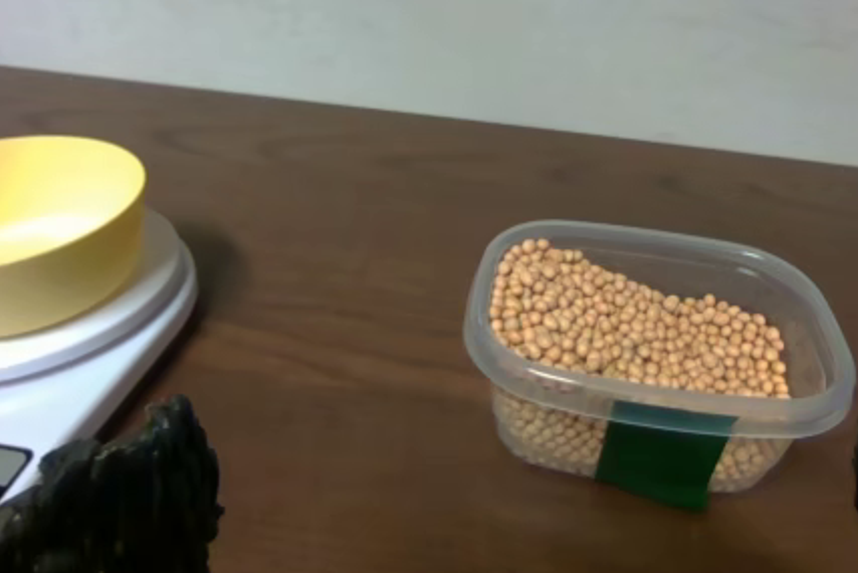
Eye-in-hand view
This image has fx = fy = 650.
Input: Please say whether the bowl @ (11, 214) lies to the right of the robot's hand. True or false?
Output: False.
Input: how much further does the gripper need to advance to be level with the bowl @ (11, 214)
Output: Around 9.1 inches.
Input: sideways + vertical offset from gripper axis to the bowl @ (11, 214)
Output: Left 10.3 inches, down 2.5 inches.
